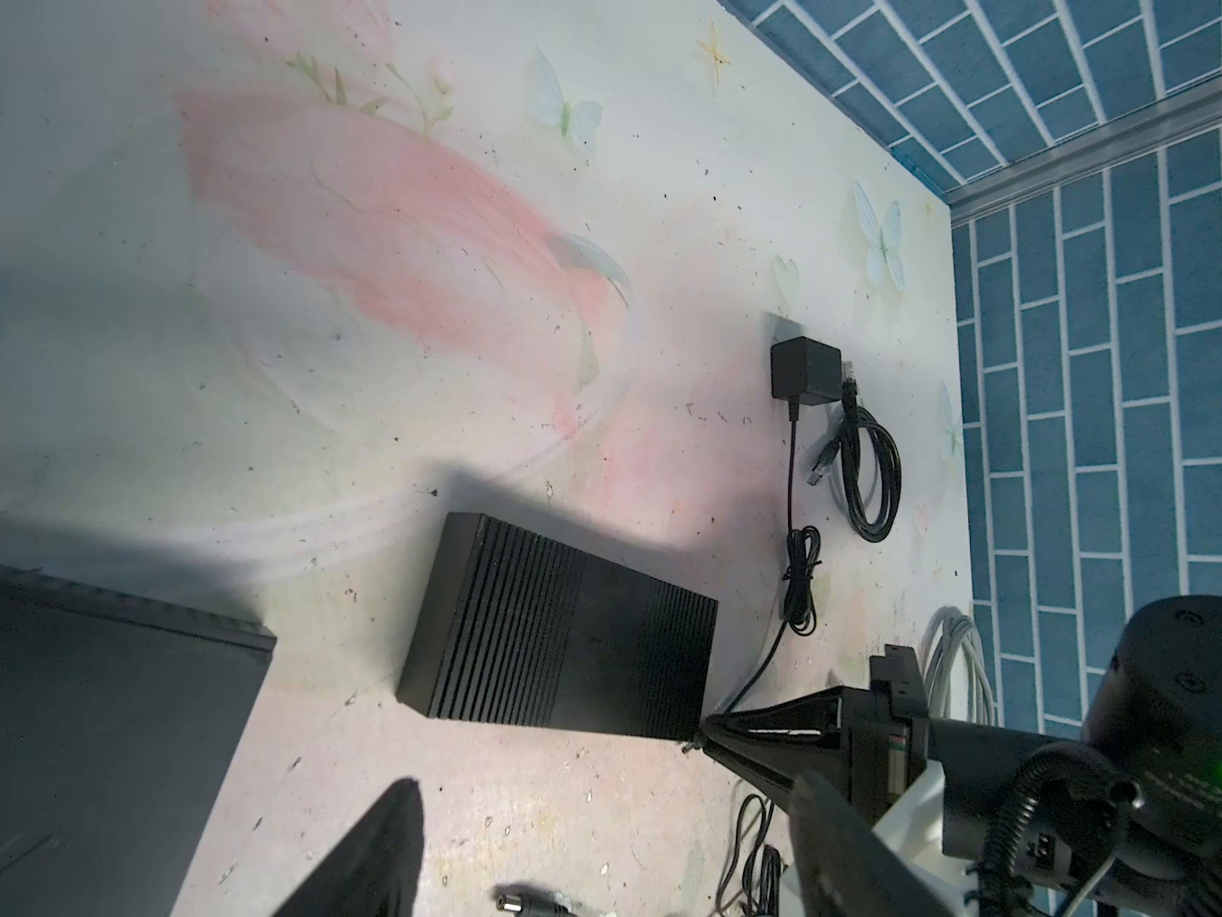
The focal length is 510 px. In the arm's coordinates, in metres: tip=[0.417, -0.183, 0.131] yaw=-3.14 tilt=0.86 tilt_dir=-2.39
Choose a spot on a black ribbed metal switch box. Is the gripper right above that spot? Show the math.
Black ribbed metal switch box: at (553, 638)
Spot straight below the gripper: (378, 674)
Gap right in the picture ≈ 0.057 m
Gap up in the picture ≈ 0.009 m
Picture right, in the arm's axes = (cos(yaw), sin(yaw)) = (cos(-3.14), sin(-3.14)) = (-1.000, -0.002)
Picture up, in the arm's axes = (-sin(yaw), cos(yaw)) = (0.002, -1.000)
Move = gap right * picture right + gap up * picture up = 0.057 * (-1.000, -0.002) + 0.009 * (0.002, -1.000) = (-0.057, -0.009) m
New position = tip + move = (0.417, -0.183) + (-0.057, -0.009) = (0.360, -0.192) m
Length of the move = sqrt((-0.057)^2 + (-0.009)^2) = 0.058 m
Lined up (within 0.02 m)? 0.058 >= 0.02, so no
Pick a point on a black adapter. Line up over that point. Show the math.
Black adapter: at (802, 361)
Spot straight below the gripper: (378, 674)
Gap right in the picture ≈ 0.250 m
Gap up in the picture ≈ 0.154 m
Picture right, in the arm's axes = (cos(yaw), sin(yaw)) = (cos(-3.14), sin(-3.14)) = (-1.000, -0.002)
Picture up, in the arm's axes = (-sin(yaw), cos(yaw)) = (0.002, -1.000)
Move = gap right * picture right + gap up * picture up = 0.250 * (-1.000, -0.002) + 0.154 * (0.002, -1.000) = (-0.250, -0.154) m
New position = tip + move = (0.417, -0.183) + (-0.250, -0.154) = (0.167, -0.337) m
Length of the move = sqrt((-0.250)^2 + (-0.154)^2) = 0.294 m
Lined up already (within 0.02 m)? 0.294 >= 0.02, so no
